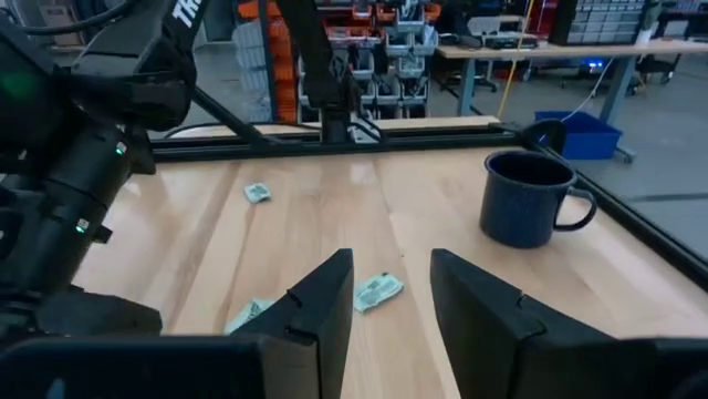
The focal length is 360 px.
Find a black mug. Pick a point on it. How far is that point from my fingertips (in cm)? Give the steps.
Where the fingertips would meet: pixel (391, 262), depth ≈ 10.9 cm
Black mug: pixel (529, 187), depth ≈ 38.8 cm
Forward = object depth − fingertip depth = 38.8 − 10.9 = 27.9 cm
Right of the fingertips ≈ 17.8 cm
Down from the fingertips ≈ -3.4 cm
Straight-line distance = √(forward² + right² + down²) = √(27.9² + 17.8² + (-3.4)²) = 33.3 cm
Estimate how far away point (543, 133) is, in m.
0.67
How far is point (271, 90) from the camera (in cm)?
263.7
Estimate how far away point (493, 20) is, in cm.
245.4
